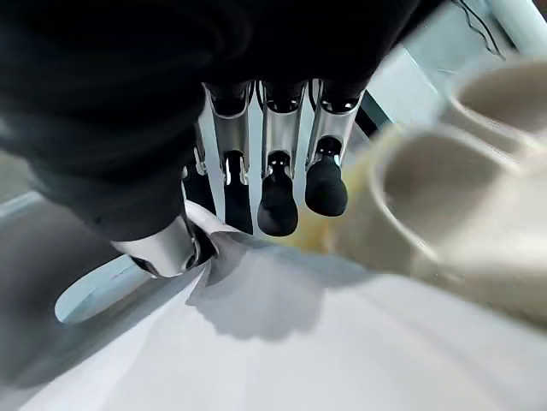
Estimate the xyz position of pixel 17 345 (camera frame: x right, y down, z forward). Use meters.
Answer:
(-0.133, 0.069, 0.147)

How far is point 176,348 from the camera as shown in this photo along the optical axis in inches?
4.78

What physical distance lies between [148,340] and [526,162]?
250 millimetres

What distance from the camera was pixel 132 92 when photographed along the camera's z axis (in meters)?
0.048

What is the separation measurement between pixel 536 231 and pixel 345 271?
121mm

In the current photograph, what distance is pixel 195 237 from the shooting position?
0.121 metres

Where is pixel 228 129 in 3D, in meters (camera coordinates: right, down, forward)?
(-0.015, -0.040, 0.123)

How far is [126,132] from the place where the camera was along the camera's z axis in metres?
0.054

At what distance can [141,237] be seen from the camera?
8.8 cm

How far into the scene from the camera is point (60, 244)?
154mm

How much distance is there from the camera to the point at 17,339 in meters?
0.148

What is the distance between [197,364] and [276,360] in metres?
0.035

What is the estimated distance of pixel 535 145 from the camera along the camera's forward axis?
0.577 feet

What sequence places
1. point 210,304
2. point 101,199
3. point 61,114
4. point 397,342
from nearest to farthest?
1. point 61,114
2. point 101,199
3. point 397,342
4. point 210,304

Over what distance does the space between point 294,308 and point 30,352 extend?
0.150 m

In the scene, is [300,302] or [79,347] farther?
[79,347]

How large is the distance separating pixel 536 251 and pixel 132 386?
0.691 feet

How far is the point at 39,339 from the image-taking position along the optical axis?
0.506ft

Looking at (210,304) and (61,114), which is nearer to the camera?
(61,114)

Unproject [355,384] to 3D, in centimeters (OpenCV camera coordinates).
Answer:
(3.3, 5.7, 9.3)

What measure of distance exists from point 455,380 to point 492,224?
0.126 metres

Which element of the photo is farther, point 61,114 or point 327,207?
point 327,207

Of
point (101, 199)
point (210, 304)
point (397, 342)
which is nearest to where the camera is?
point (101, 199)
